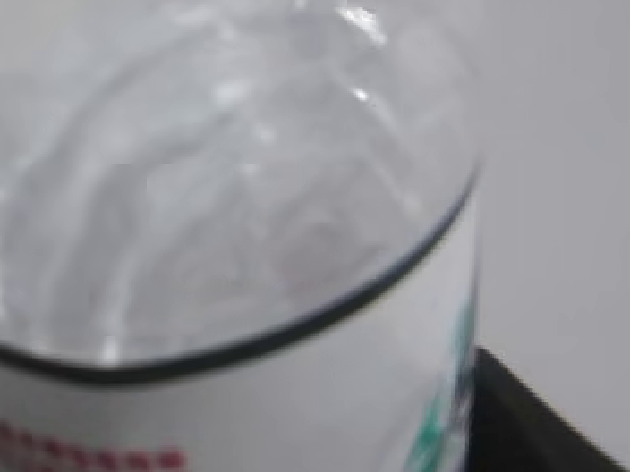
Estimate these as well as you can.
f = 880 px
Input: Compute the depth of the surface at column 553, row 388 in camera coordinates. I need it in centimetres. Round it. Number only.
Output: 34
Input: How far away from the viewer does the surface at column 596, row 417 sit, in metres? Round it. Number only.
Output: 0.33
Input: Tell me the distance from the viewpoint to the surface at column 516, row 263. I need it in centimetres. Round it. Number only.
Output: 35
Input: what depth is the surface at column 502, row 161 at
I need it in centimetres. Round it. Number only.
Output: 36
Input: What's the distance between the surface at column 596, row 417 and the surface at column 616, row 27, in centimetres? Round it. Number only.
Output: 15
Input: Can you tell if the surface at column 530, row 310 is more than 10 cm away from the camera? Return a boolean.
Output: true
